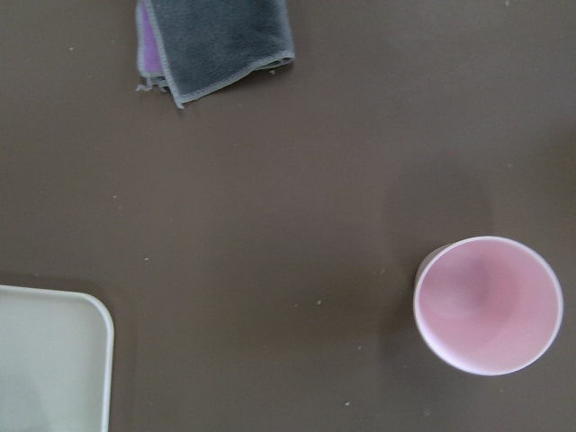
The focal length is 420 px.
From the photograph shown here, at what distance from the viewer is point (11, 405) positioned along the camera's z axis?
0.38 m

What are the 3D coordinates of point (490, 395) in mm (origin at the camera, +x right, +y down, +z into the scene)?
(149, 133, 306)

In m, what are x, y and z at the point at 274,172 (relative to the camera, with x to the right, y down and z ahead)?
(-0.011, -0.034, 0.336)

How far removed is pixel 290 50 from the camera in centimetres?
32.2

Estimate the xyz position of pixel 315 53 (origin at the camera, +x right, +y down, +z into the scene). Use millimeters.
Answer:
(21, -128, 330)

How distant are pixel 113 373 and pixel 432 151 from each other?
0.32 metres

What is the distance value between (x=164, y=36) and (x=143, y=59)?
2.6 cm

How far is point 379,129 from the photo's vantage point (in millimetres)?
321

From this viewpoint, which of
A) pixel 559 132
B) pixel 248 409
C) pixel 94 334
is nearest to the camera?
pixel 559 132

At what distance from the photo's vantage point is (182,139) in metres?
0.35

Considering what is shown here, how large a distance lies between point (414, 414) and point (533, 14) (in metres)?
0.31

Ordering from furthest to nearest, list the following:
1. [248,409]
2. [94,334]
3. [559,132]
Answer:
[94,334] > [248,409] > [559,132]

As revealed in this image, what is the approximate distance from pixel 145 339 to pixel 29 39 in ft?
0.96

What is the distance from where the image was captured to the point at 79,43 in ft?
1.21

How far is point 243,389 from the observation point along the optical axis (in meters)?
0.34

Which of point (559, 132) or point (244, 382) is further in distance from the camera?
point (244, 382)

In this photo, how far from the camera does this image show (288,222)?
333 mm

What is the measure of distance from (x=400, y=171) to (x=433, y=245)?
61 mm

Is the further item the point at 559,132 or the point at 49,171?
the point at 49,171

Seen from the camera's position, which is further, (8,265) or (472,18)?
(8,265)

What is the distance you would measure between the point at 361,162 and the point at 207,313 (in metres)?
0.18

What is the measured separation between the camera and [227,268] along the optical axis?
34.2 cm

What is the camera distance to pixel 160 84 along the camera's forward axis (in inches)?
13.74
